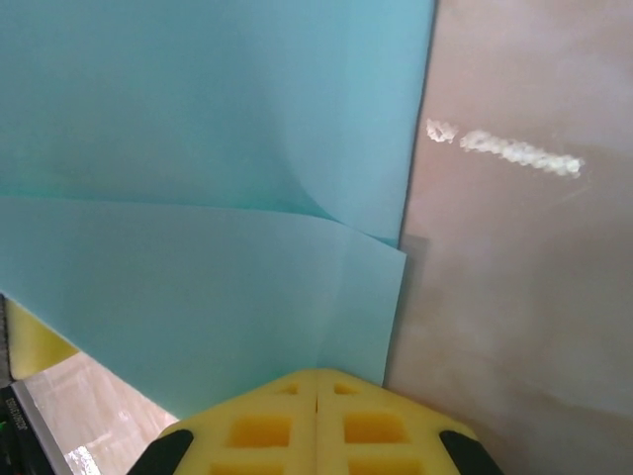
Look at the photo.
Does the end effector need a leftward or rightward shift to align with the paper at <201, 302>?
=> left
